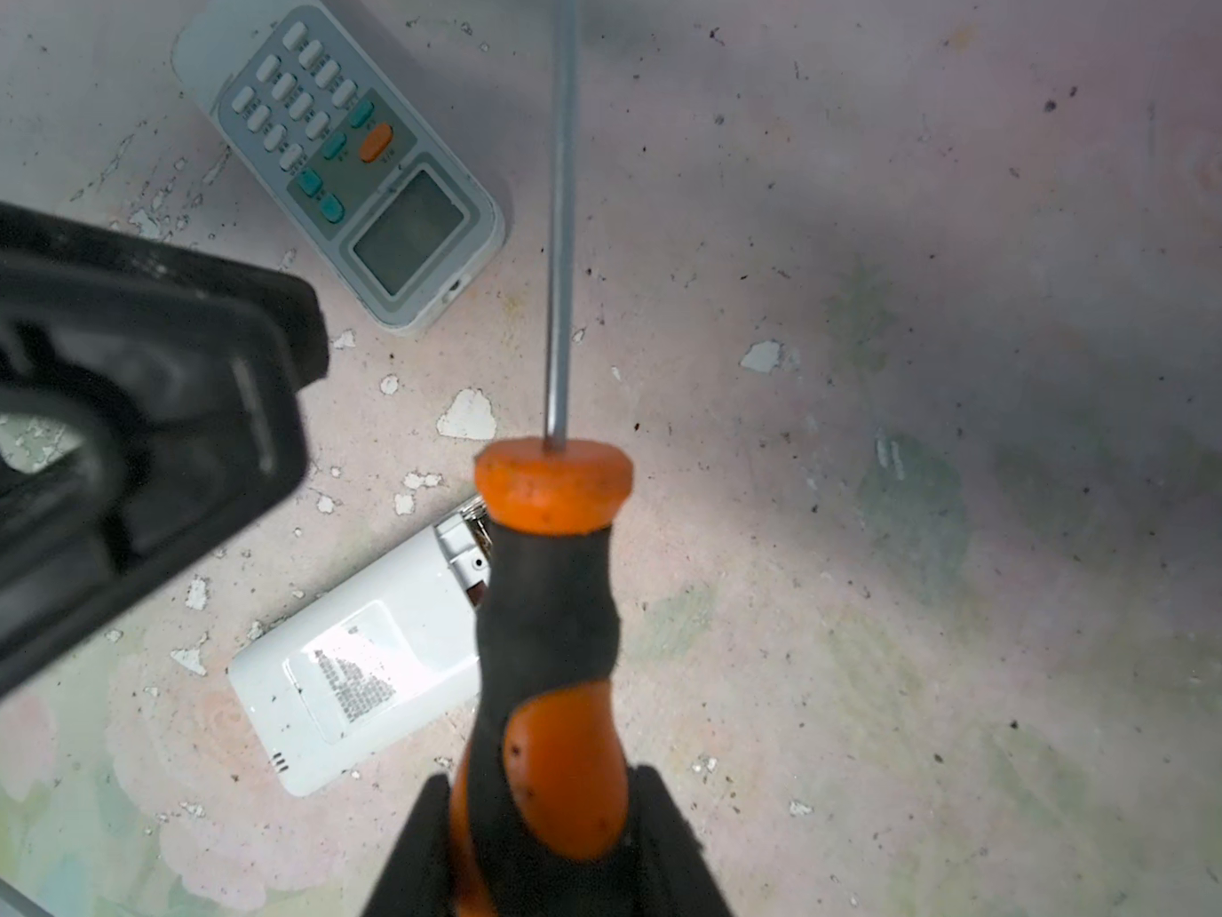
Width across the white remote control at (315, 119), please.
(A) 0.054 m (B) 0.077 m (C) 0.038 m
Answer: A
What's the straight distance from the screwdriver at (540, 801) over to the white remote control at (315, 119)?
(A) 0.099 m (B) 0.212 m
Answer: B
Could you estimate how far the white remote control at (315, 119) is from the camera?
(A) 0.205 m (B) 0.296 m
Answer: A
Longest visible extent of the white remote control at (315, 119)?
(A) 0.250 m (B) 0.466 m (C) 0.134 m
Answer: C
